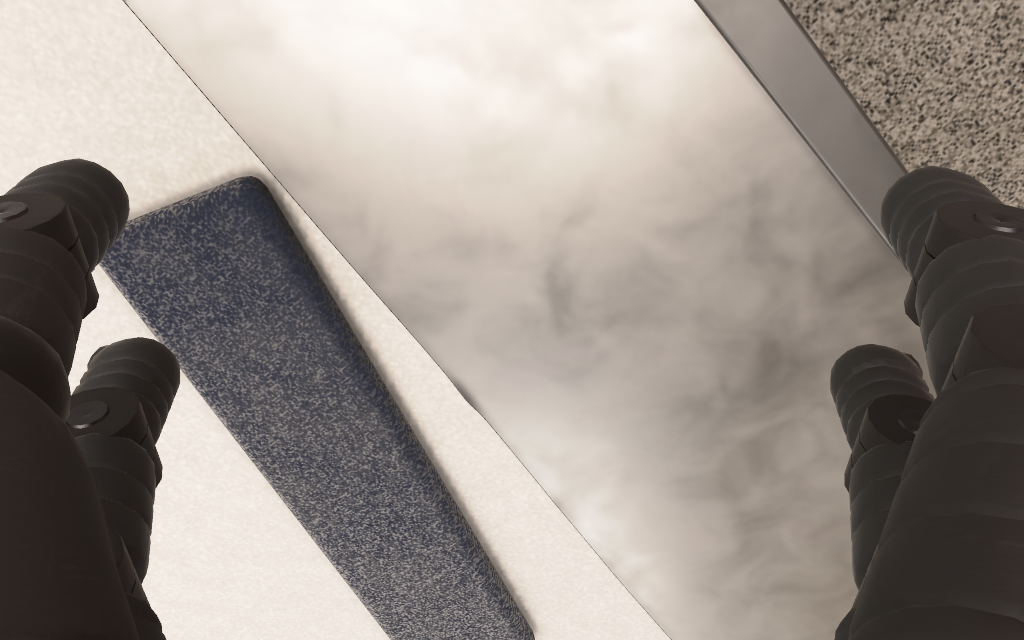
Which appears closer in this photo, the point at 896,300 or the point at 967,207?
the point at 967,207

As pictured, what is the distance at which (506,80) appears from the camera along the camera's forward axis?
39.7cm

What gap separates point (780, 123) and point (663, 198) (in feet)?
0.25

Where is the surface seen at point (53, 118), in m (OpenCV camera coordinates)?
(-0.262, -0.115, 0.409)

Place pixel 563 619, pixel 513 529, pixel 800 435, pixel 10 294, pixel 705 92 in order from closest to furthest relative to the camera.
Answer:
pixel 10 294
pixel 705 92
pixel 800 435
pixel 513 529
pixel 563 619

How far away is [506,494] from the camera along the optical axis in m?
0.57

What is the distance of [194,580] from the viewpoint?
2.051 ft

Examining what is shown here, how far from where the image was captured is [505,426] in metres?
0.53

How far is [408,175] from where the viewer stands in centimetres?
42.7

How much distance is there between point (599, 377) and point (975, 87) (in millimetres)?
1036

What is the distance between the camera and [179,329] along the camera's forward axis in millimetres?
455

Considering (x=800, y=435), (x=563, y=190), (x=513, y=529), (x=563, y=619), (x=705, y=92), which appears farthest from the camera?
(x=563, y=619)

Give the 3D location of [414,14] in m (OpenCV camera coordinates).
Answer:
(-0.052, -0.162, 0.379)

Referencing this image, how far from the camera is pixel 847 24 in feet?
3.64

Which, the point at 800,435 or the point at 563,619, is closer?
the point at 800,435

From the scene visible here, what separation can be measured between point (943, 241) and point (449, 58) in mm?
332

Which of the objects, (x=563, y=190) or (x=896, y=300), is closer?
(x=563, y=190)

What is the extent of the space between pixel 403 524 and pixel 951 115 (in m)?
1.14

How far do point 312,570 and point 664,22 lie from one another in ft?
1.67

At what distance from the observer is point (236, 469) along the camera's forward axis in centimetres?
55.4

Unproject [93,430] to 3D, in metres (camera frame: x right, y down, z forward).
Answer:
(-0.069, 0.018, 0.118)

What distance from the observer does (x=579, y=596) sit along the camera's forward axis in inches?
24.91

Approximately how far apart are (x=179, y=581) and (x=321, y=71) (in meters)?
0.47
